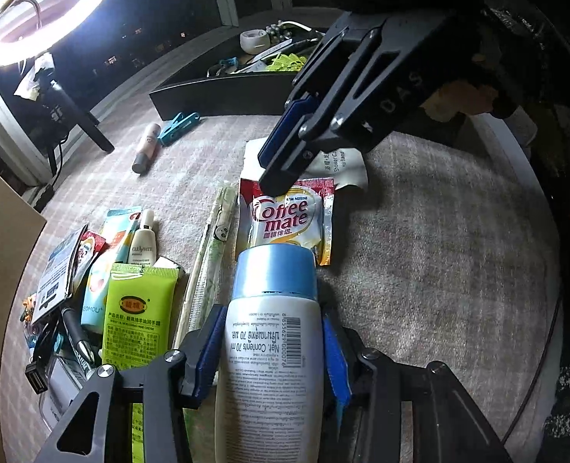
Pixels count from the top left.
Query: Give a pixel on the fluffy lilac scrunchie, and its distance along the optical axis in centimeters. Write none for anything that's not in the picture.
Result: none
Query: In the actual world, point 397,192 is how far from point 221,402?
Result: 16.6 cm.
Query: What's the depth to point 218,256?
Result: 13.9 cm.
Query: Point to the blue cap. Write none for anything that's not in the picture.
Result: 275,272
Query: Tell me how far into the scene the creamer packet sits, measured from the camera. Write none for anything that's not in the picture.
Result: 14.4 cm.
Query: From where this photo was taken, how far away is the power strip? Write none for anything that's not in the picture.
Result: none
